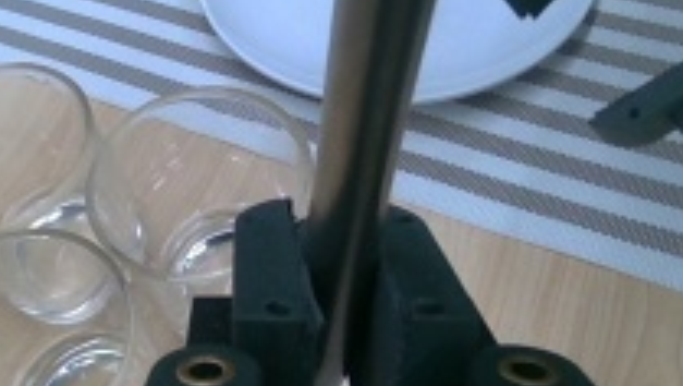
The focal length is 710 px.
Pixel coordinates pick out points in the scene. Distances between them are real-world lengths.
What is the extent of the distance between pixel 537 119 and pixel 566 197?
0.139 feet

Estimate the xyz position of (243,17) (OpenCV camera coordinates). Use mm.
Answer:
(-50, -88, 357)

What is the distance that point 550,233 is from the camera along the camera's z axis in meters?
0.30

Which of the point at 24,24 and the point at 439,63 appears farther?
the point at 24,24

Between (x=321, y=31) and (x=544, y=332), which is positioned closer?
(x=544, y=332)

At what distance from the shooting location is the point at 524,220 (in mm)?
307

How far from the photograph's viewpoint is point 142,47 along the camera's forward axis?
0.36m

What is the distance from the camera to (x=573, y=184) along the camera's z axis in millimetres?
316

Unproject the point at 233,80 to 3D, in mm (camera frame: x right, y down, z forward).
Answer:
(-54, -56, 351)

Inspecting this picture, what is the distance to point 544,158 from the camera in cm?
32.4

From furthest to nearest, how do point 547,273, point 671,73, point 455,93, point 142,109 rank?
point 455,93 → point 547,273 → point 142,109 → point 671,73

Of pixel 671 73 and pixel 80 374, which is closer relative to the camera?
pixel 671 73

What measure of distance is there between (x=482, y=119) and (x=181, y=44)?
0.16 meters

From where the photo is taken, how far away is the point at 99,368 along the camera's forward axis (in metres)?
0.27

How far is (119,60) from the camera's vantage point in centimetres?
36.1

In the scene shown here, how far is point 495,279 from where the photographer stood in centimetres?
29.3

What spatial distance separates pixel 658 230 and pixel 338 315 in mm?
246

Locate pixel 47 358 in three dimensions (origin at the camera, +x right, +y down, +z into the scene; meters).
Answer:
(-0.117, 0.066, 0.267)

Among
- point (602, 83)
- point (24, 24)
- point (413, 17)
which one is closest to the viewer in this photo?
point (413, 17)

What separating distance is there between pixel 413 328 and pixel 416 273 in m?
0.01

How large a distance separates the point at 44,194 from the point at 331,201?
0.835ft

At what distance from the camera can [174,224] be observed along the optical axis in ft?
1.00
